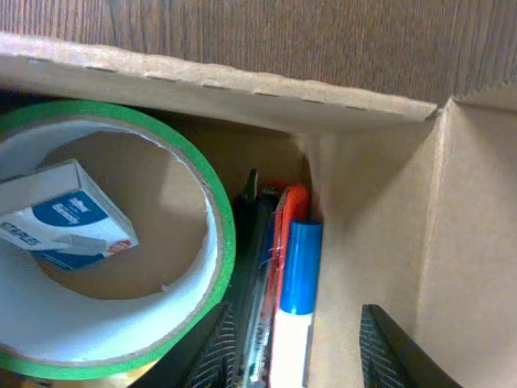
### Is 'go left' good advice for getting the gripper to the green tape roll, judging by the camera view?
Yes

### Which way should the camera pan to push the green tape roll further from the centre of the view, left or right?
Right

